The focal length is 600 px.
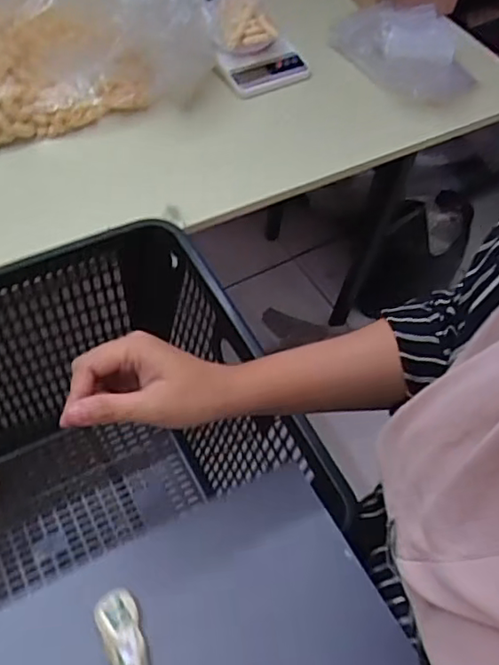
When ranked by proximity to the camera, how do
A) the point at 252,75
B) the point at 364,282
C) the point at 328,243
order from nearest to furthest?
the point at 252,75, the point at 364,282, the point at 328,243

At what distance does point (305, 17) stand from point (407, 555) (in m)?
0.929

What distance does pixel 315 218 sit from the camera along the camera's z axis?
1.743 m

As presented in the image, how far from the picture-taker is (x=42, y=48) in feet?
3.072

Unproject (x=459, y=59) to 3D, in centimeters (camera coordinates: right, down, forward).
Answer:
(33.4, -43.6, 95.9)

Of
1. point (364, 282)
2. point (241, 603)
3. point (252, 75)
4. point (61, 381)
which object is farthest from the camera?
point (364, 282)

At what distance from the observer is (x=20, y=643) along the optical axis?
0.368 m

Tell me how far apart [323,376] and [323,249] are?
143.8 cm

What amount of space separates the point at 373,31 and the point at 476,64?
0.568 feet

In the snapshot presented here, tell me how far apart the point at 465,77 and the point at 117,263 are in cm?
63.4

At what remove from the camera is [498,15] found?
1.261 meters

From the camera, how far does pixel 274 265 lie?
1.810 m

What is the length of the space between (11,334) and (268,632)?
0.489 m

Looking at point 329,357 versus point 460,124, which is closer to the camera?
point 329,357

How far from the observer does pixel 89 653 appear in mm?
370

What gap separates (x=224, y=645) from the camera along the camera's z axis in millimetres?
383

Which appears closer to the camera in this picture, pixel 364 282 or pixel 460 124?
pixel 460 124

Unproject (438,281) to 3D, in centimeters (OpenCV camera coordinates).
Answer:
(47.9, -13.1, 153.0)

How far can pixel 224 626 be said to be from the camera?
39.0 cm

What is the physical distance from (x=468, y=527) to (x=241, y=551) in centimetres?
19.3

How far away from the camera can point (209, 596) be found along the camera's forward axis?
0.398 meters

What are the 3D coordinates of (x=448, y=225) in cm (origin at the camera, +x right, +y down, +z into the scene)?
(50.9, -27.4, 153.8)

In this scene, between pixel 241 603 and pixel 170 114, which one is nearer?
pixel 241 603
